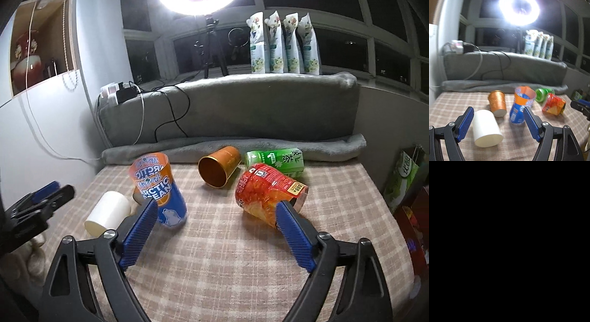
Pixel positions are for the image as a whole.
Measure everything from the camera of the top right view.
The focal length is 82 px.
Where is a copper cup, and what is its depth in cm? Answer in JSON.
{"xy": [498, 104], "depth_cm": 27.6}
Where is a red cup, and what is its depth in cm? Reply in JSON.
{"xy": [553, 104], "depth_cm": 27.2}
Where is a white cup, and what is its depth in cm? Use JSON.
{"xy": [486, 128], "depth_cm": 16.8}
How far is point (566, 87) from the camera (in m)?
0.447
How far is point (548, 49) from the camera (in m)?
0.555
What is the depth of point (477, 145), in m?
0.163
